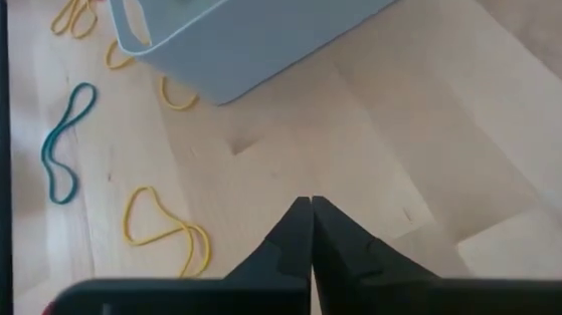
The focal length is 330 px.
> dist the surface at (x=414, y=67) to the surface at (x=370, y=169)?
0.071 meters
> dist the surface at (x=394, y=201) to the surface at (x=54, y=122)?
0.331 meters
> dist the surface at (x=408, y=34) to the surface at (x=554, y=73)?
0.083 meters
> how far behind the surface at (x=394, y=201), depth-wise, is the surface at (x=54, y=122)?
0.141 meters
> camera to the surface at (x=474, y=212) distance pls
0.169 meters
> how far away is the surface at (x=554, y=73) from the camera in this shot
0.176 meters
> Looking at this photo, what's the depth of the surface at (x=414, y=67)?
0.206 meters
